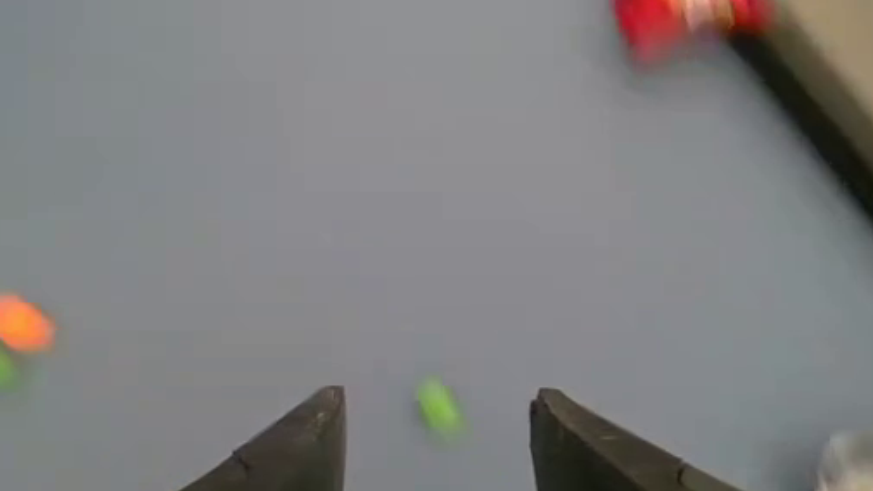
How far off is the orange candy from the hand's fingertips? Round it.
around 17 cm
